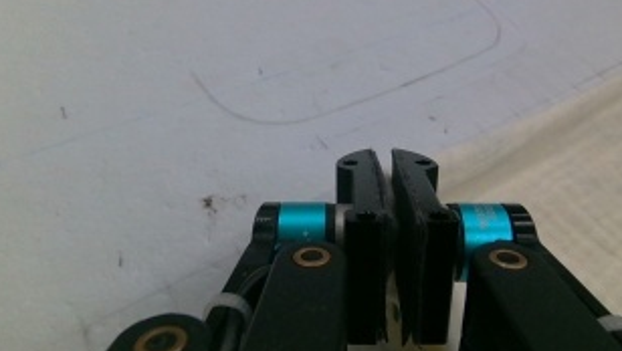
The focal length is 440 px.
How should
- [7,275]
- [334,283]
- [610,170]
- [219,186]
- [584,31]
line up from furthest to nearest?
[584,31] → [610,170] → [219,186] → [7,275] → [334,283]

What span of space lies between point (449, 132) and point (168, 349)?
12.4 cm

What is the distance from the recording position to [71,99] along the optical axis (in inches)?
5.57

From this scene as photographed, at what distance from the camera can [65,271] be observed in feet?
0.358

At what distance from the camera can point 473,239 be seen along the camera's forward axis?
0.254 ft

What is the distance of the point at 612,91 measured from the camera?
18.0 cm

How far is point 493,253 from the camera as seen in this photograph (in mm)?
70

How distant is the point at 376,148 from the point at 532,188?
0.178ft

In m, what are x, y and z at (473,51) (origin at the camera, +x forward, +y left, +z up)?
(0.184, -0.070, 0.054)

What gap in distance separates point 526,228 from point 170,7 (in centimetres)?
15.7

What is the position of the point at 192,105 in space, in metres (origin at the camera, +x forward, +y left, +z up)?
(0.146, 0.039, 0.023)

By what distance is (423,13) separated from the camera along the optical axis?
0.644ft

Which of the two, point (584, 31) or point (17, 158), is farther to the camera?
point (584, 31)

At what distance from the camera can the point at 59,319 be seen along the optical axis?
0.337 ft

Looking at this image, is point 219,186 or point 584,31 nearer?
point 219,186

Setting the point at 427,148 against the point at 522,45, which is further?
the point at 522,45

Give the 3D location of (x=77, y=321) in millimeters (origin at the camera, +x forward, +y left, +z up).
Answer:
(103, 53, -33)

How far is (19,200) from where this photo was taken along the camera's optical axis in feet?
0.391

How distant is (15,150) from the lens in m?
0.128

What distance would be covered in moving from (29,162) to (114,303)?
0.051 metres

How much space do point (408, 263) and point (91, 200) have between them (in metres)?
0.088

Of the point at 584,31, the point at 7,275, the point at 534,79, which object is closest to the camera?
the point at 7,275
